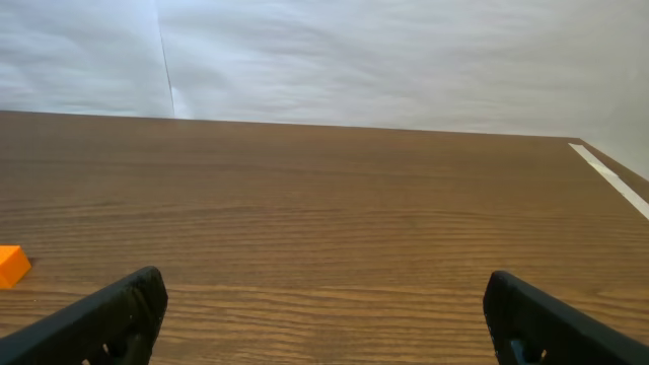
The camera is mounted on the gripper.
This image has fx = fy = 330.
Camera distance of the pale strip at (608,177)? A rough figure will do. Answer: ~54 centimeters.
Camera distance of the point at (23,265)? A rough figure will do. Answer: ~30 centimeters.
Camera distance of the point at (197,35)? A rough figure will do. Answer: ~54 centimeters.
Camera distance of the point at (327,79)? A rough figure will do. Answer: ~58 centimeters.
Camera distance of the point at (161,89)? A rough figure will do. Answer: ~58 centimeters.
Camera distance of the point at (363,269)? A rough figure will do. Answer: ~33 centimeters.
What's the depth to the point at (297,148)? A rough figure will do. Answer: ~55 centimeters.
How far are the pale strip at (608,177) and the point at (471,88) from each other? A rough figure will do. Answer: ~27 centimeters.
